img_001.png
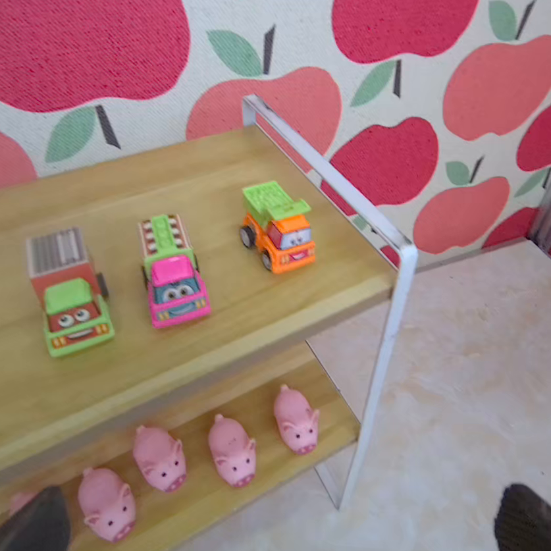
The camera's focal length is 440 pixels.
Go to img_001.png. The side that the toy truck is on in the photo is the left.
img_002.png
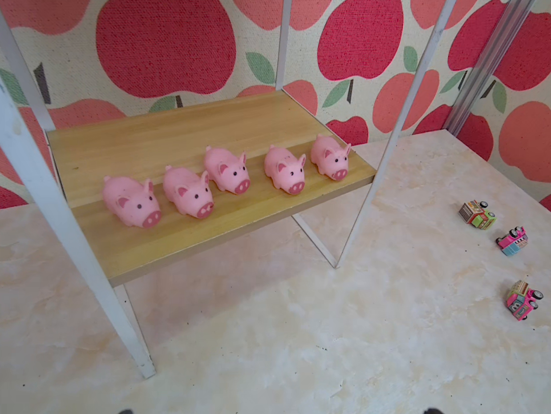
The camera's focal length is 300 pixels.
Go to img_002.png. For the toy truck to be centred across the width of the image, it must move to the left.
